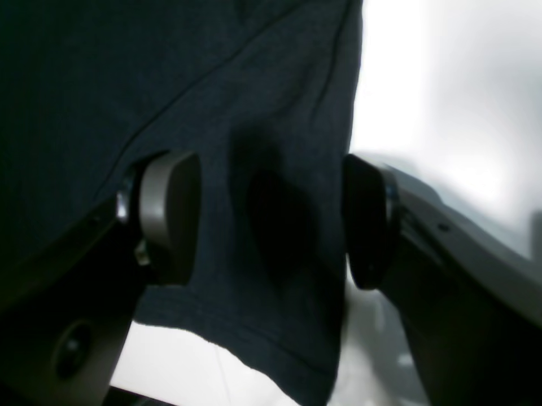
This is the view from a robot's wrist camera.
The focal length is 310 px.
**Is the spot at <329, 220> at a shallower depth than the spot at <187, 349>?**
Yes.

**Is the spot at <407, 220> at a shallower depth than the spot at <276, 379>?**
Yes.

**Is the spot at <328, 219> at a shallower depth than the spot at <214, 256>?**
Yes.

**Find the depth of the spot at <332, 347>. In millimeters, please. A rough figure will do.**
130 millimetres.

